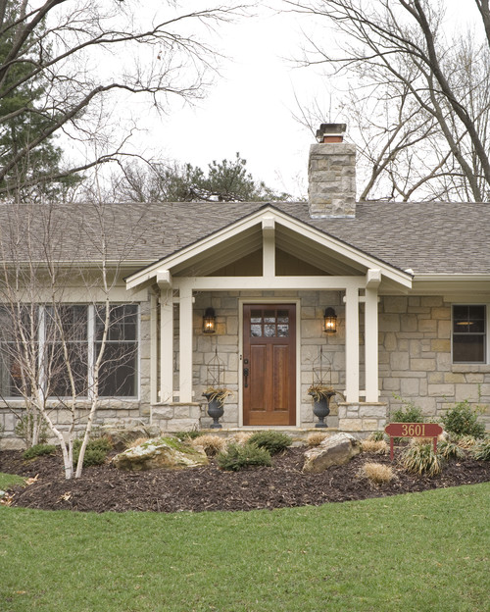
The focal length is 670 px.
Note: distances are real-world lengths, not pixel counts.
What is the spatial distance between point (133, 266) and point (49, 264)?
8.56 ft

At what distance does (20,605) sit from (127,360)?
5724 millimetres

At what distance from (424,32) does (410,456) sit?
32.9 feet

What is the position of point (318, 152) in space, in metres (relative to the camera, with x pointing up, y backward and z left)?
(2.90, -12.61, -1.38)

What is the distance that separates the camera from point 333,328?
10.7 meters

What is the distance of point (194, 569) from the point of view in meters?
4.91

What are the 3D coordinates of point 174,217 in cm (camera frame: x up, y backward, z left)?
(170, -1279, 134)

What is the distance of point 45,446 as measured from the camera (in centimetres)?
908

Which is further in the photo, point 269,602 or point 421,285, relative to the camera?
point 421,285

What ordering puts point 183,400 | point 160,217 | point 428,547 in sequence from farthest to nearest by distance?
point 160,217 → point 183,400 → point 428,547

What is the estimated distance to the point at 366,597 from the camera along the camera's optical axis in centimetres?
439

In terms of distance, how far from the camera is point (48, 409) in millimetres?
10367

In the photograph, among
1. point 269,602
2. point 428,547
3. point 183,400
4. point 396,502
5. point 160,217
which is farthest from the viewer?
point 160,217

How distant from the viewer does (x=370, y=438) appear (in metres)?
8.92

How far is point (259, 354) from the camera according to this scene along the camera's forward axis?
429 inches

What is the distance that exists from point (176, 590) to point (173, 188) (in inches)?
720

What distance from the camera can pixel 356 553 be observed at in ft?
16.8

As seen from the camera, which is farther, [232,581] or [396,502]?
[396,502]

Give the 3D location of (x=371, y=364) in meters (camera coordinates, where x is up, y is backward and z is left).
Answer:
(-0.85, -9.73, -1.85)

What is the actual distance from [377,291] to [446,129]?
10.6 metres

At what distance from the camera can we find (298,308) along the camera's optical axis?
1084cm

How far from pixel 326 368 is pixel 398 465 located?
10.7 feet
